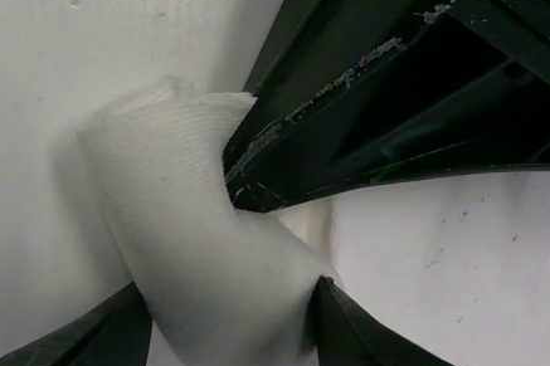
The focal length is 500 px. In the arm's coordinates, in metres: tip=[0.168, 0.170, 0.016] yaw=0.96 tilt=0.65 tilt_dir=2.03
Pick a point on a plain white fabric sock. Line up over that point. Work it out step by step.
Plain white fabric sock: at (227, 279)
Spot straight below the gripper: (231, 291)
Error right in the picture ≈ -0.005 m
Error up in the picture ≈ 0.010 m
Picture right, in the arm's axes = (cos(yaw), sin(yaw)) = (cos(0.96), sin(0.96)) = (0.574, 0.819)
Picture up, in the arm's axes = (-sin(yaw), cos(yaw)) = (-0.819, 0.574)
Move = error right * picture right + error up * picture up = -0.005 * (0.574, 0.819) + 0.010 * (-0.819, 0.574) = (-0.011, 0.002) m
Target = tip + move = (0.168, 0.170) + (-0.011, 0.002) = (0.157, 0.172) m
Length of the move = sqrt((-0.011)^2 + 0.002^2) = 0.011 m
Lined up to begin with (within 0.02 m)? 0.011 < 0.02, so yes
